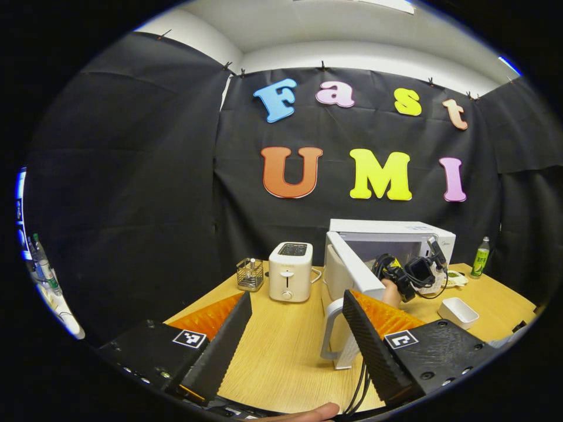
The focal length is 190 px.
Report the point-to-point distance between the spot at pixel (207, 210) and the spot at pixel (219, 165).
Options: 49 centimeters | 154 centimeters | 87 centimeters | 28 centimeters

28 centimeters

Which is more close to camera, the toaster @ (291, 273) or the spot at pixel (207, 210)?
Options: the toaster @ (291, 273) | the spot at pixel (207, 210)

the toaster @ (291, 273)

In this picture, how far from the camera is the spot at pixel (380, 180)?
Options: 39 centimeters | 81 centimeters

81 centimeters

